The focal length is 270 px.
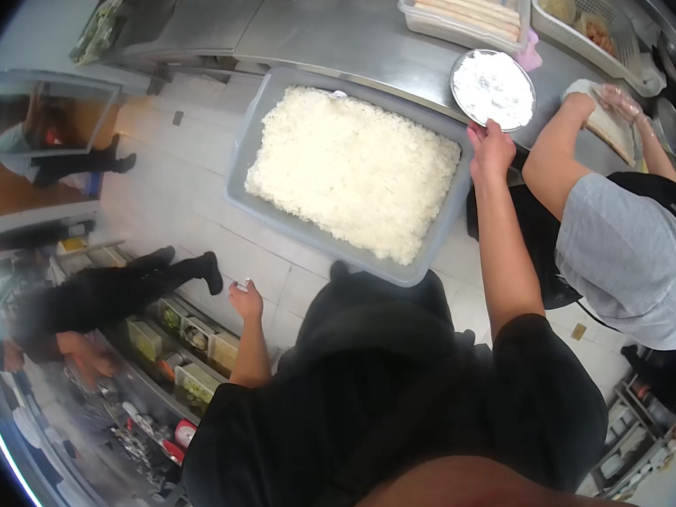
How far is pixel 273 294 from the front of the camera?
1.619 m

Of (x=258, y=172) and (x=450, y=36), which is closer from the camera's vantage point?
(x=450, y=36)

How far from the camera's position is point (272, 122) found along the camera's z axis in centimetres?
70.0

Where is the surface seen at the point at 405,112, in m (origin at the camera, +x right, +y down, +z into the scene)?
(0.164, -0.353, 0.594)

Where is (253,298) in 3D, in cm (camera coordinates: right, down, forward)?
(-21.0, 11.0, 64.0)

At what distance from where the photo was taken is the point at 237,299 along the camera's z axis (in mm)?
642

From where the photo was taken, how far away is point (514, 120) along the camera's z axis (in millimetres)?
358

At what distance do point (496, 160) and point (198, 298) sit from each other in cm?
178.7

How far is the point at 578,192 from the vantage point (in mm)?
208

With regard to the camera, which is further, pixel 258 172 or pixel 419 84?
pixel 258 172

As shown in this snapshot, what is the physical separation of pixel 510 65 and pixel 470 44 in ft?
0.344

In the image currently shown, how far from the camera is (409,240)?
0.690m

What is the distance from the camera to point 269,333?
67.68 inches

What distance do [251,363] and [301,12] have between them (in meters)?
0.836

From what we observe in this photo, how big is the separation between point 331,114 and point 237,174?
1.027ft

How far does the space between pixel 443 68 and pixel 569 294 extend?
1.838ft

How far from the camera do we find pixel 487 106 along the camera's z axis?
0.369 meters

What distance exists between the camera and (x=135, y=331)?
1256 mm

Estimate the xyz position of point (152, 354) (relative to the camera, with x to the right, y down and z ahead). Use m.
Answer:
(-1.093, 0.586, 1.219)

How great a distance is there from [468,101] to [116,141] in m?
2.877
